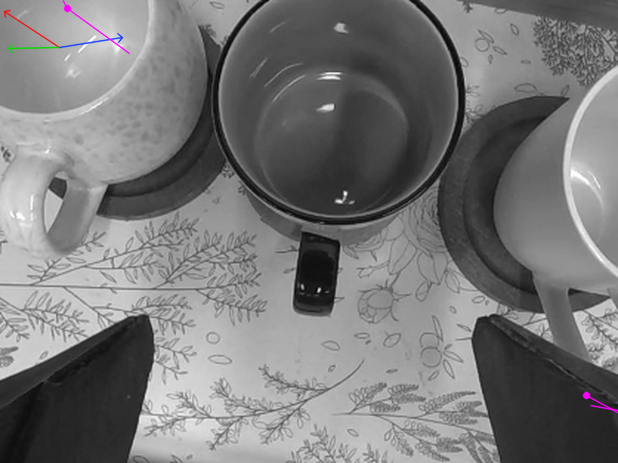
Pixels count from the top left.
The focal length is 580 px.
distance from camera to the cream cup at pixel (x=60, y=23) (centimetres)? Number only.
25.8
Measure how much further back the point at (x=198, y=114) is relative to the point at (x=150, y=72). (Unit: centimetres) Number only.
5.1
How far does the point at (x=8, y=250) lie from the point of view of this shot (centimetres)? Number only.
29.1
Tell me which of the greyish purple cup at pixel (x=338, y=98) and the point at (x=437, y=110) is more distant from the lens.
greyish purple cup at pixel (x=338, y=98)
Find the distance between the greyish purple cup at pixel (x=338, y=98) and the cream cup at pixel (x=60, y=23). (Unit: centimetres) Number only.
12.9
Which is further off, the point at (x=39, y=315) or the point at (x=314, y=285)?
point at (x=39, y=315)
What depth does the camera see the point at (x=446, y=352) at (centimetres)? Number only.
28.8
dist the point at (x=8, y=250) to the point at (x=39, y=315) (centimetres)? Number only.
3.6
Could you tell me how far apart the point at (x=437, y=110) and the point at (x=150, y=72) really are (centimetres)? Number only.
10.9
